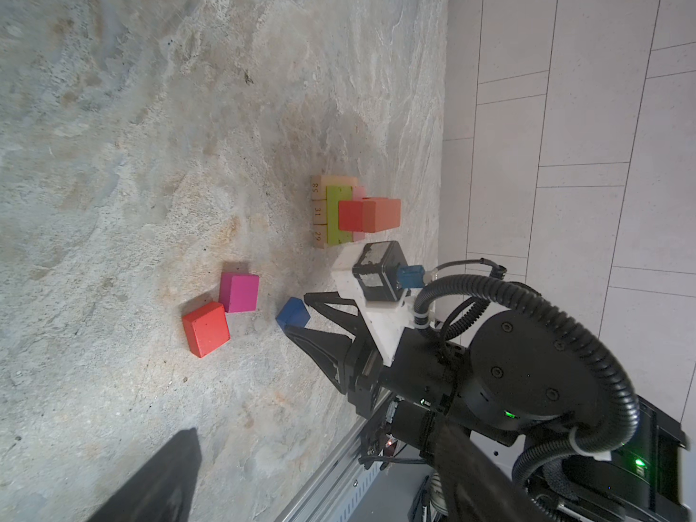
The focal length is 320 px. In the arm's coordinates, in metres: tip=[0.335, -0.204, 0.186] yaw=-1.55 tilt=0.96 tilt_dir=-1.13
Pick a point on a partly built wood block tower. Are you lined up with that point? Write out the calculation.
Partly built wood block tower: at (335, 215)
Spot straight below the gripper: (90, 326)
Offset right in the image ≈ 0.224 m
Offset up in the image ≈ 0.065 m
Image right, in the arm's axes = (cos(yaw), sin(yaw)) = (cos(-1.55), sin(-1.55)) = (0.021, -1.000)
Image up, in the arm's axes = (-sin(yaw), cos(yaw)) = (1.000, 0.021)
Move = offset right * image right + offset up * image up = 0.224 * (0.021, -1.000) + 0.065 * (1.000, 0.021) = (0.070, -0.223) m
Goal = tip + move = (0.335, -0.204) + (0.070, -0.223) = (0.405, -0.427) m
Length of the move = sqrt(0.070^2 + (-0.223)^2) = 0.234 m
Lined up (within 0.02 m)? 0.234 >= 0.02, so no
